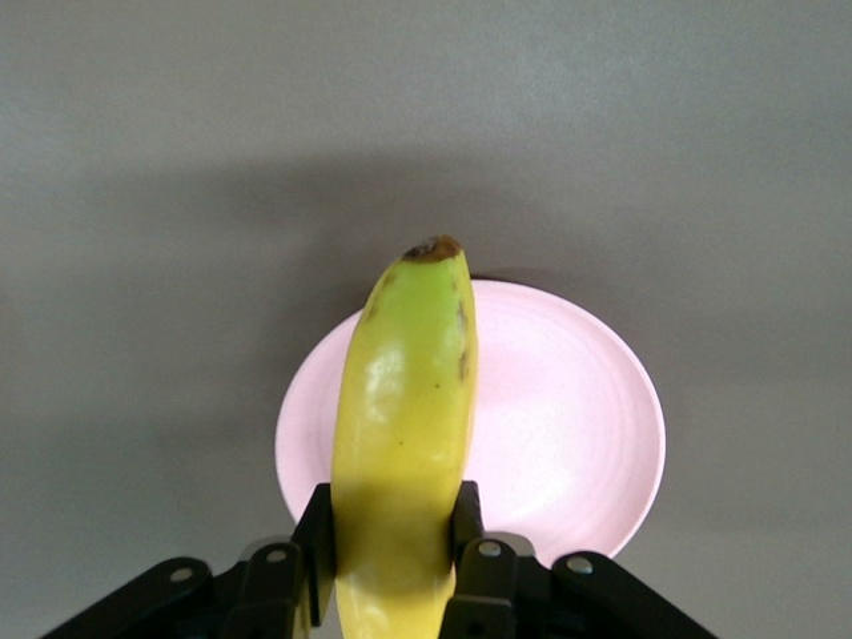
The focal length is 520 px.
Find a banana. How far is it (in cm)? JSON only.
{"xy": [409, 369], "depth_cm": 12.5}
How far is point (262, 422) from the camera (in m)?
0.282
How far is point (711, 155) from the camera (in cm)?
22.9
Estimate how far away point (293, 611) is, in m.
0.091
